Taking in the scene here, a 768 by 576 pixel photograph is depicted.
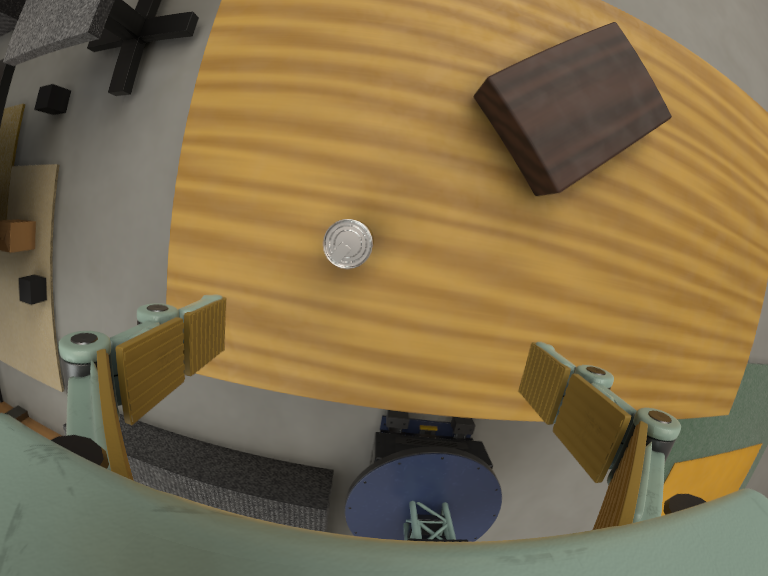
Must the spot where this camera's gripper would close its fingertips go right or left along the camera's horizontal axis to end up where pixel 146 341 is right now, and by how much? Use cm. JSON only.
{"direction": "left", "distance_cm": 8.6}

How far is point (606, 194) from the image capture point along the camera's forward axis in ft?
1.64

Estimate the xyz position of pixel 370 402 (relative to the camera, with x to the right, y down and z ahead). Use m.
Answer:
(-0.021, 0.182, 0.554)

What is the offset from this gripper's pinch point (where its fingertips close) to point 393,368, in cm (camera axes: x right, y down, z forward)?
(1.8, 9.0, 34.7)

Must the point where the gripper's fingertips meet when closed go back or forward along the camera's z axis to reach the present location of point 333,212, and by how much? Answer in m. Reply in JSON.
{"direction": "forward", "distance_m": 0.305}

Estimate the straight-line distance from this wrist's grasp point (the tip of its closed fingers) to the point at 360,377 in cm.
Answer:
36.5

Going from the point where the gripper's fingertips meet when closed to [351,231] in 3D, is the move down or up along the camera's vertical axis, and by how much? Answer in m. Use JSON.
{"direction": "up", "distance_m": 0.099}

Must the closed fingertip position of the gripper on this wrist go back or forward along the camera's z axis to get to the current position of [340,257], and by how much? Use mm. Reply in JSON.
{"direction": "forward", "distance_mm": 218}

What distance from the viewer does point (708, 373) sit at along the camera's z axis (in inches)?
22.32

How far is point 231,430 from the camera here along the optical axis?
3.853 ft

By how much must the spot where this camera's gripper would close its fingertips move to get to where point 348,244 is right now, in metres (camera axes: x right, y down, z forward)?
(-0.038, -0.084, 0.218)

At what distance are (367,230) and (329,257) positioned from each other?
0.05m

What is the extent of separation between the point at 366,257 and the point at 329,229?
0.177 ft

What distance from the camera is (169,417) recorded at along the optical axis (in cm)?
116.7

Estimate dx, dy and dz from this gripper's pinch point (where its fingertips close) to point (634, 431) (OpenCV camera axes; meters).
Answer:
(0.095, 0.018, -0.095)

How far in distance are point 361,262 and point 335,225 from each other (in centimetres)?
5.3

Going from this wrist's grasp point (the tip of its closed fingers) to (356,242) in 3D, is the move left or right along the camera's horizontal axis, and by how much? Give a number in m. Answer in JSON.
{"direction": "left", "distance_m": 0.028}

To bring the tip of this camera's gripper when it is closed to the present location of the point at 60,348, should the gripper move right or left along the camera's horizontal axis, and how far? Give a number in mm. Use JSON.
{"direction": "left", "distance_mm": 105}

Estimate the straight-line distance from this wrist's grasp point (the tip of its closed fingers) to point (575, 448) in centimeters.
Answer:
11.5

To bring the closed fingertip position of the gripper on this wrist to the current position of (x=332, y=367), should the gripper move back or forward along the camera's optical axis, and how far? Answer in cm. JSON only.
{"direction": "forward", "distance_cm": 34.5}
